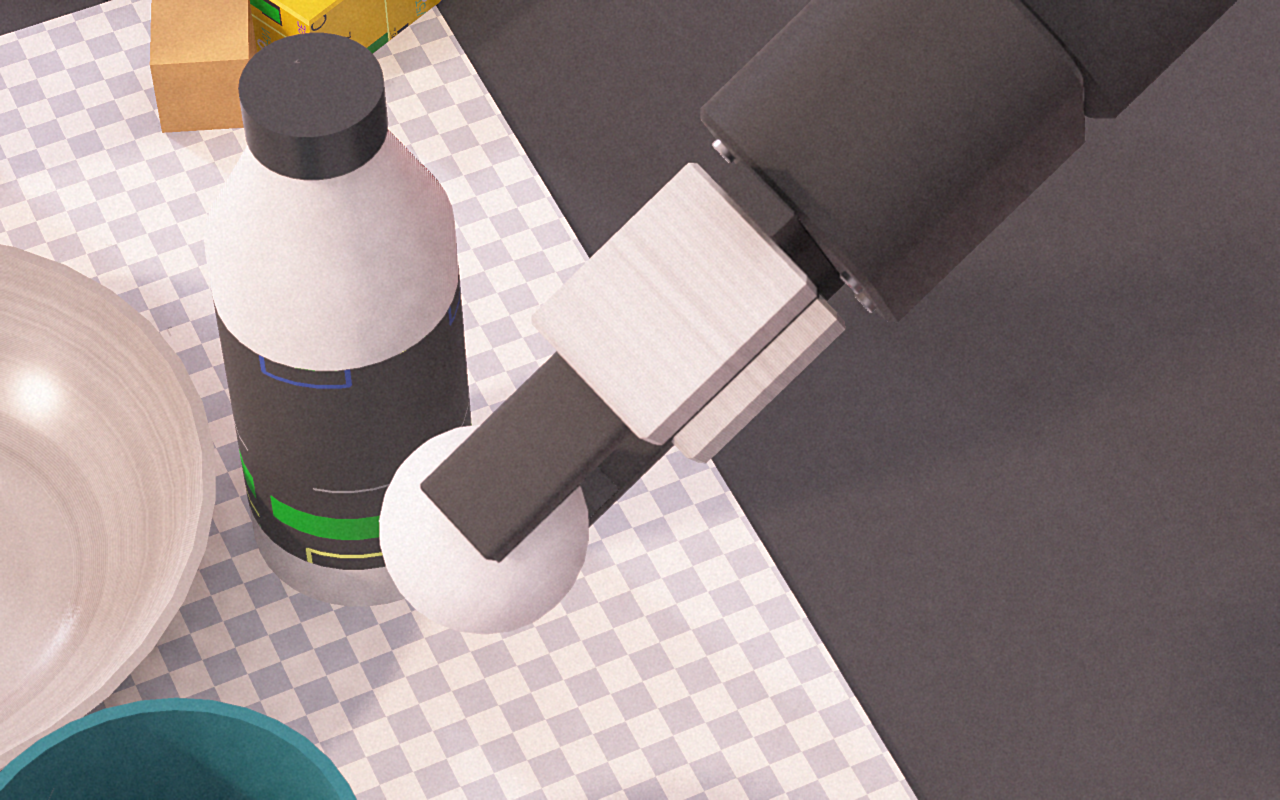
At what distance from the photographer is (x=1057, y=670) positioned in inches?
29.45

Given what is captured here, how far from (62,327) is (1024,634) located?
24.3 centimetres

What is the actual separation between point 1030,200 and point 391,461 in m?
0.21

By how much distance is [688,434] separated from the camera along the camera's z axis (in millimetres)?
628

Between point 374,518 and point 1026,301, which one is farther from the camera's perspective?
point 1026,301

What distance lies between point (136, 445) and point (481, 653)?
0.10 meters

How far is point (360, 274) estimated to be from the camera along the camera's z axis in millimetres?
675

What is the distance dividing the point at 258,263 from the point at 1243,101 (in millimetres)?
310

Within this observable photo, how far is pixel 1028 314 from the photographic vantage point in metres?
0.82

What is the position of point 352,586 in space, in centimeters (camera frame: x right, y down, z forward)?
(-6.8, 4.4, 75.2)

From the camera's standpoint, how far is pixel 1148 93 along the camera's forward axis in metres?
0.86

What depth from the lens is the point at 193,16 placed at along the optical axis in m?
0.85

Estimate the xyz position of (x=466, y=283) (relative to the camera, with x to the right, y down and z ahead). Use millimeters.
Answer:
(-44, -30, 822)

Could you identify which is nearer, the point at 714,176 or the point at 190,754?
the point at 190,754

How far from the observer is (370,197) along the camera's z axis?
0.67 metres

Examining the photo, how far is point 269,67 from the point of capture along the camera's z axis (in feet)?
2.17

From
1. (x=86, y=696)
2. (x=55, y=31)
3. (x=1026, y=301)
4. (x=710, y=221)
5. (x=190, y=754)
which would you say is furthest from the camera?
(x=55, y=31)
